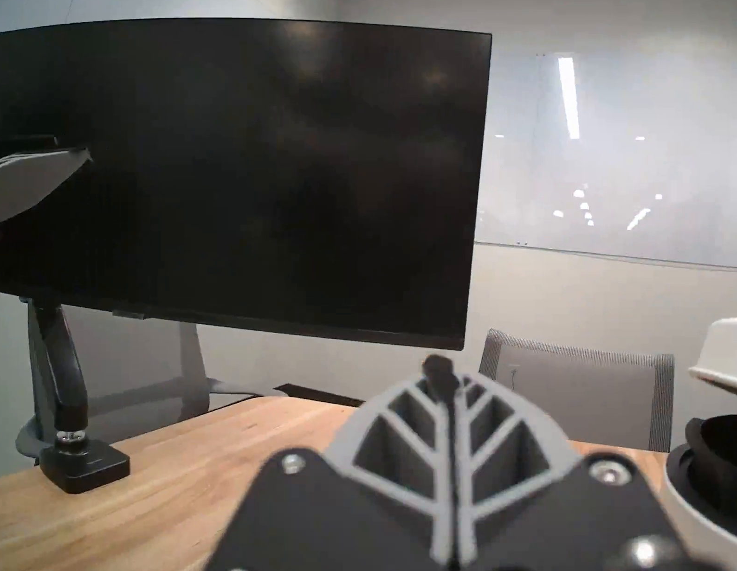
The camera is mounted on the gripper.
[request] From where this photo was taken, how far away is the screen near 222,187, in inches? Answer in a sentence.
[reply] I'd say 20.5 inches.
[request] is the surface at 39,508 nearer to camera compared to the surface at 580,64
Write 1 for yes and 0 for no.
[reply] 1
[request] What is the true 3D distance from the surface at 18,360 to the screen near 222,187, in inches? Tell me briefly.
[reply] About 66.6 inches, straight-line.
